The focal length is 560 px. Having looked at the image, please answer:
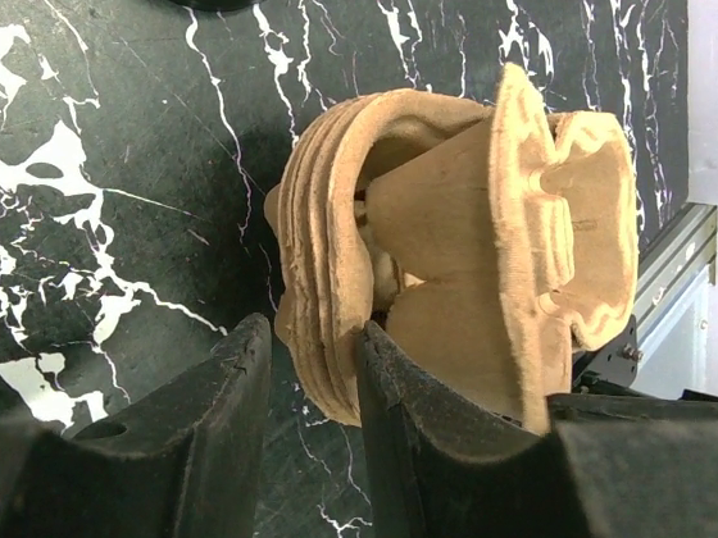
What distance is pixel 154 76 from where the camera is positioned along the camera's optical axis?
17.5 centimetres

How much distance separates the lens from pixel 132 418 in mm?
78

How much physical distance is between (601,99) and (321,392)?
0.32m

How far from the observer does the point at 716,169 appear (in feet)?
1.81

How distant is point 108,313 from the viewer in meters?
0.18

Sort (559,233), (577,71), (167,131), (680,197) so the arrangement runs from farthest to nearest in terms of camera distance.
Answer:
(680,197)
(577,71)
(167,131)
(559,233)

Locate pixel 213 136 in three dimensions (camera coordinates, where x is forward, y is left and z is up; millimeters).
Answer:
(193, 52, 47)

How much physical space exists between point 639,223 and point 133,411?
18.42 inches

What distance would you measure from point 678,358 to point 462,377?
552 millimetres

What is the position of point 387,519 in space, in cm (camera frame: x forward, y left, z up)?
(8.4, -0.4, -3.8)

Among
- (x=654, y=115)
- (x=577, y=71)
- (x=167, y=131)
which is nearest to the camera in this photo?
(x=167, y=131)

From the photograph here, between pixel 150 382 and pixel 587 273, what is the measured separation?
164 mm

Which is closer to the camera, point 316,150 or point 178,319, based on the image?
point 316,150

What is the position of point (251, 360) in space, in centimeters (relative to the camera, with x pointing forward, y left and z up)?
(11.2, 2.2, -1.9)

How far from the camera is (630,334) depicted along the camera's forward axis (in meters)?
0.48

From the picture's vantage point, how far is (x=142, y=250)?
0.18 m

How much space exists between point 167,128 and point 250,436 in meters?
0.12

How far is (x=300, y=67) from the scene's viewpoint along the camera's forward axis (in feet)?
0.70

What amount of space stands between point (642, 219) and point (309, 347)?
15.67 inches

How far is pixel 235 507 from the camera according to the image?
91 millimetres

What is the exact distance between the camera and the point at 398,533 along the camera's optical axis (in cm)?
7.5

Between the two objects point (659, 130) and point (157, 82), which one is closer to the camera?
point (157, 82)

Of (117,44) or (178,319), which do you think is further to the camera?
(178,319)
